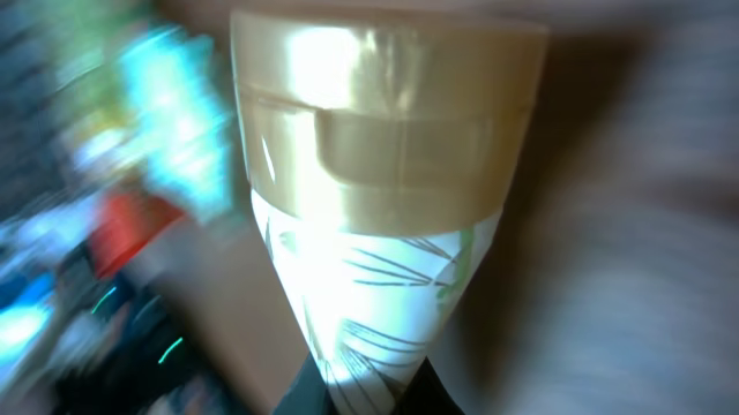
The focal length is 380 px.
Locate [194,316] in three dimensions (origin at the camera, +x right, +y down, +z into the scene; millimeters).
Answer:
(-220, 143, 479)

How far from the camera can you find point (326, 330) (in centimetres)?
7.9

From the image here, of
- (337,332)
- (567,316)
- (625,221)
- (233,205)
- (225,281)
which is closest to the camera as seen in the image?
(337,332)

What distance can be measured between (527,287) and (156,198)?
1.106 feet

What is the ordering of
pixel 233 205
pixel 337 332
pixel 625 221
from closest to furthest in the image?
pixel 337 332
pixel 625 221
pixel 233 205

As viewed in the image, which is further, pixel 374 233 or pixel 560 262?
pixel 560 262

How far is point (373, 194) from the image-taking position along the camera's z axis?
82 mm

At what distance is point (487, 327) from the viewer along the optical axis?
0.145 metres

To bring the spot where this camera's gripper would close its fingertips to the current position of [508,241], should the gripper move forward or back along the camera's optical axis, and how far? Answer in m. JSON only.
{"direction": "forward", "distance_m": 0.031}

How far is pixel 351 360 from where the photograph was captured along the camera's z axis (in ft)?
0.255

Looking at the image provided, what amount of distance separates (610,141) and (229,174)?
20.9 centimetres

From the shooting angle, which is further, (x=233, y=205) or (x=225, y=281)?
(x=225, y=281)

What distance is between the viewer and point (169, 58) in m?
0.198

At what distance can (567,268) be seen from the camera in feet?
0.376

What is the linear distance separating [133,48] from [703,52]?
26.0cm

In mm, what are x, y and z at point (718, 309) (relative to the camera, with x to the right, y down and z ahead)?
(87, 26, 91)

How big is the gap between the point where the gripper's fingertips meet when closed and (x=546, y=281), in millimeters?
65

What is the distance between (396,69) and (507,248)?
0.077 metres

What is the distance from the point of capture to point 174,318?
496 mm

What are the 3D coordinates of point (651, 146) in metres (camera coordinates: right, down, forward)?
(0.069, -0.014, 0.090)

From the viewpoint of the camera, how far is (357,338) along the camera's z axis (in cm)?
7.8

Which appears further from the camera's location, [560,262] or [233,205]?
[233,205]

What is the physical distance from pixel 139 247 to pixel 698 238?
15.61 inches

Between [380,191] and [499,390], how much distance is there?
0.116m

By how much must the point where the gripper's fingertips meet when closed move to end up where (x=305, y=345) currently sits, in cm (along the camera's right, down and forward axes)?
(-4.4, 6.6, 17.5)

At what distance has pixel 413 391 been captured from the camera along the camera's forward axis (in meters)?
0.061

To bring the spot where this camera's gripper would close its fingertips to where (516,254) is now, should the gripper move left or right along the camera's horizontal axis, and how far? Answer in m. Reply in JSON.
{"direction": "right", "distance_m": 0.051}
